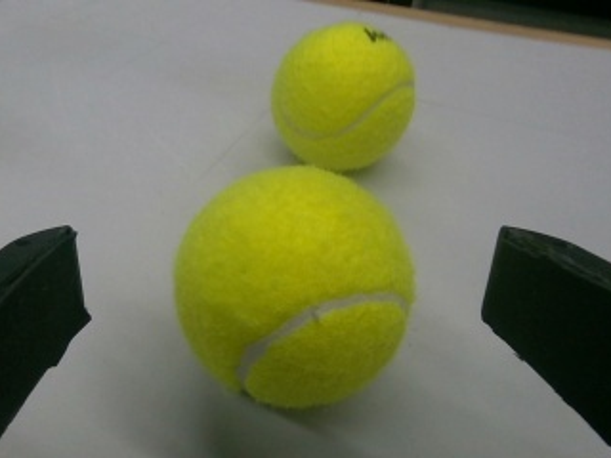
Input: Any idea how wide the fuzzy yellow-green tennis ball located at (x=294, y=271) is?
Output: 5.9 centimetres
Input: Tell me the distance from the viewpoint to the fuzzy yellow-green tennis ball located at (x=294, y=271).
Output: 8.9 centimetres
